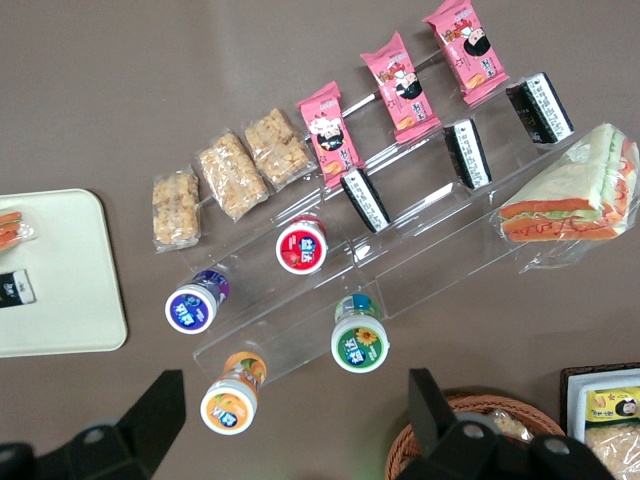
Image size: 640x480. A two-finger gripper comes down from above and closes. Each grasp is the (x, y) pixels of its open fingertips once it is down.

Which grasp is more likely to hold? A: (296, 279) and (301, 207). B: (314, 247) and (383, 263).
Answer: A

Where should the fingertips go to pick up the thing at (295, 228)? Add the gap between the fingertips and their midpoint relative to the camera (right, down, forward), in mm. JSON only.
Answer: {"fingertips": [[274, 230], [333, 258]], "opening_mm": 76, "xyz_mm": [-24, 4, 447]}

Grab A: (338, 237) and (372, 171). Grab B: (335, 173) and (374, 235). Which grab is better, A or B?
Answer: B

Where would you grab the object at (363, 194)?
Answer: [[346, 210], [383, 187]]

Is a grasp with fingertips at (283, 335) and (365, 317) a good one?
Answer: No

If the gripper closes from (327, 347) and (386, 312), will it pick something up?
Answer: Yes

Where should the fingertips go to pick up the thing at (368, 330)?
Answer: [[322, 336], [395, 330]]

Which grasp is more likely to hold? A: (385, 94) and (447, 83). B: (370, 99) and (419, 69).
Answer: B

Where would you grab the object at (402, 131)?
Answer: [[374, 107], [422, 82]]

